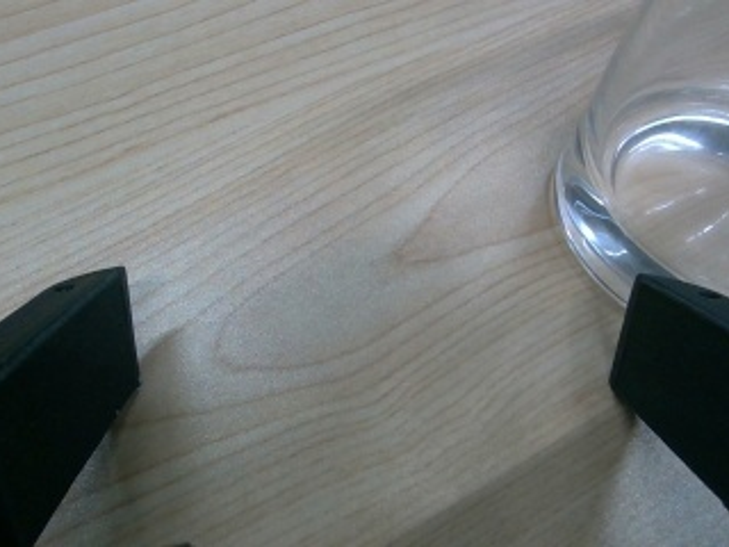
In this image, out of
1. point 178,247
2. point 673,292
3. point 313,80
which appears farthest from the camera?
point 313,80

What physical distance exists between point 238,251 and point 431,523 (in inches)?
2.88

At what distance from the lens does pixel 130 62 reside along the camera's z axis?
0.14 m

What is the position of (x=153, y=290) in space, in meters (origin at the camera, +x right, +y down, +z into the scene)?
(-0.050, 0.004, 0.113)

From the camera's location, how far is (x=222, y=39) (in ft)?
0.48

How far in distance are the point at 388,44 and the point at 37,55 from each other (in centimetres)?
10.4

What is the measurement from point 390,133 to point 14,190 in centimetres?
9.9

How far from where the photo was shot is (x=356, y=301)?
11.6cm

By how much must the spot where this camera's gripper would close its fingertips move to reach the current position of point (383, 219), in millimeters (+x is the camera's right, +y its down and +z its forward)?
(4, -21, 12)

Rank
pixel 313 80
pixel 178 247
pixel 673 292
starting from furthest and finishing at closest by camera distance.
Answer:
pixel 313 80 → pixel 178 247 → pixel 673 292

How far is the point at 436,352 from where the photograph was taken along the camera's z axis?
4.47 inches

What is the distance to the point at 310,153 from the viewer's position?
0.432 feet

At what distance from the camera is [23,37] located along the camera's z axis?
0.461 ft

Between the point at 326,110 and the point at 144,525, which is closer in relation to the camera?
the point at 144,525

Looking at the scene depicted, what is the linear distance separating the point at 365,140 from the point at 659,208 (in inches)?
3.13

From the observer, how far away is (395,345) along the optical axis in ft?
0.37

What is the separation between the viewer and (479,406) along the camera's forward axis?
0.11m

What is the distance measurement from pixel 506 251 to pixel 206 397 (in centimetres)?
7.9

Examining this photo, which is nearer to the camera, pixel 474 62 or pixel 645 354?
pixel 645 354

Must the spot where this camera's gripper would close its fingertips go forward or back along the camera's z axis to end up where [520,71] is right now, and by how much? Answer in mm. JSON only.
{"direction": "forward", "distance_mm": 35}

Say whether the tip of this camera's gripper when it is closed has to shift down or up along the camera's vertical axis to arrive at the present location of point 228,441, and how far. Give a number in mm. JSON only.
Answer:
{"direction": "down", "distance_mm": 28}

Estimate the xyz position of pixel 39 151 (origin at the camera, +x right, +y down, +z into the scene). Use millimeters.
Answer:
(-86, -32, 124)

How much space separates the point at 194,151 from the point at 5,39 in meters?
0.07

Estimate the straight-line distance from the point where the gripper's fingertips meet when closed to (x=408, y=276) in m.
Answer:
0.01

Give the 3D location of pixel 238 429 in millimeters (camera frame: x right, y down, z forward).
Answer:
(-27, 33, 103)

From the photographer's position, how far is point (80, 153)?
12.5 centimetres

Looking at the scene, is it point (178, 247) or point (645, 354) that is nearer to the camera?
point (645, 354)
